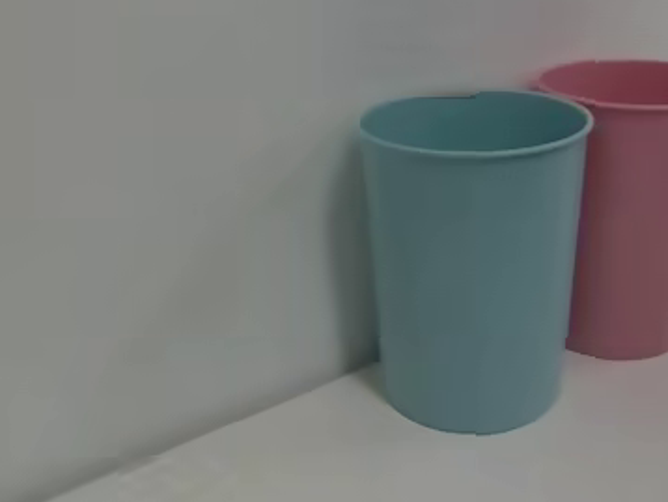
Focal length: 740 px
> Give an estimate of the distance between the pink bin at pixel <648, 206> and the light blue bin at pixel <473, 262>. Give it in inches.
6.7
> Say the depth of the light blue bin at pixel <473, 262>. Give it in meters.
0.488
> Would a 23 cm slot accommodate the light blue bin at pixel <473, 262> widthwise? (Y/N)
Y
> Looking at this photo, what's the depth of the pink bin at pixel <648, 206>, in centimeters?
56.8
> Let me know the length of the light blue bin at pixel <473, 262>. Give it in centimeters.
26.6
